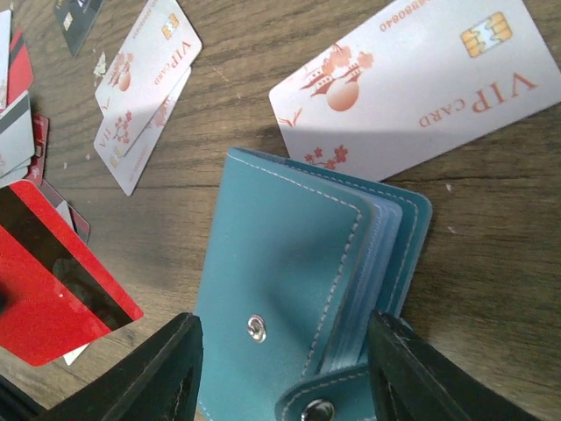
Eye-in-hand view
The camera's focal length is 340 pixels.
Q: So, the white VIP card near 433,74 or the card holder near 314,247, which would you say is farther from the gripper's fingertips?
A: white VIP card
Q: Imagine the robot picked up the card holder near 314,247 and placed it at the red VIP card near 65,298. Would it have moved the object closer to the camera or farther from the camera?
A: farther
Q: Direction check: does moving the red VIP card near 65,298 to the white VIP card near 433,74 mean going left or right in the image?
A: right
